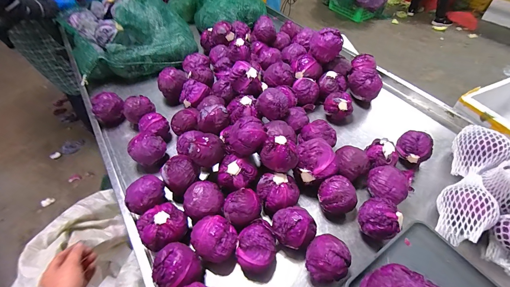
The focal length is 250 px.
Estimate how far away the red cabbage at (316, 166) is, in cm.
70.5
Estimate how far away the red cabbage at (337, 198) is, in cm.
67.0
